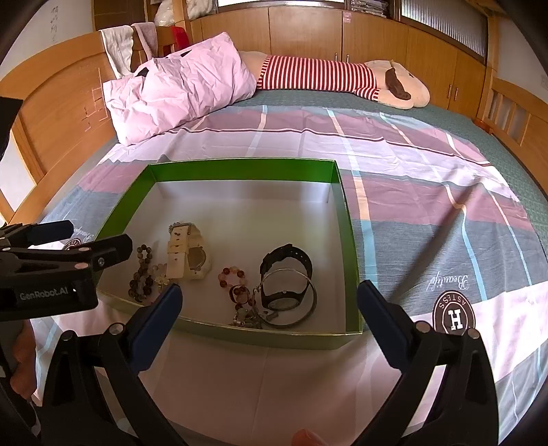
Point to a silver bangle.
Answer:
(301,309)

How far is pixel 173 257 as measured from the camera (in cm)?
18.8

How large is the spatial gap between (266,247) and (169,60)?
0.717 metres

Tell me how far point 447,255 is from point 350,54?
1.143m

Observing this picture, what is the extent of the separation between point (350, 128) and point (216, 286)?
500 millimetres

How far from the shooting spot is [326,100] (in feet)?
2.297

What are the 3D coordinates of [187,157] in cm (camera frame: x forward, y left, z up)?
(42.6, 18.5, 14.7)

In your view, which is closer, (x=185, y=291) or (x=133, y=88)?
(x=185, y=291)

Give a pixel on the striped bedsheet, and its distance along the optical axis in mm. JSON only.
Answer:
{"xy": [428, 192], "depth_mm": 310}

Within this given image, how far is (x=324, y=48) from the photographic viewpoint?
0.811m

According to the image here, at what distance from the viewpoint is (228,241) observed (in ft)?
0.874

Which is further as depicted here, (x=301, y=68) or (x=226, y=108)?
(x=301, y=68)

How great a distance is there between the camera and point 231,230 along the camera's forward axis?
0.912 ft

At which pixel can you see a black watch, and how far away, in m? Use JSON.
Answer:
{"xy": [286, 274], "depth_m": 0.230}

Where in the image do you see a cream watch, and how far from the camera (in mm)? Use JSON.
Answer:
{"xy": [187, 252], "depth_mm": 195}

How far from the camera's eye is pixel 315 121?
51.9 centimetres

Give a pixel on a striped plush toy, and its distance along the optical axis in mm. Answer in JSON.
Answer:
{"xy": [329, 77], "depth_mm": 746}

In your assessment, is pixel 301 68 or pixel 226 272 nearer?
pixel 226 272

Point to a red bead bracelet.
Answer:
(233, 280)

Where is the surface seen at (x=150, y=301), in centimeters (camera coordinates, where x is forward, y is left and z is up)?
(20.8, 14.2, -9.2)

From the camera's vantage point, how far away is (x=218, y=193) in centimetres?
30.9

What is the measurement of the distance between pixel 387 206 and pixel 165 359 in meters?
0.359

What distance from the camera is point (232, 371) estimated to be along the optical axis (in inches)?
6.35
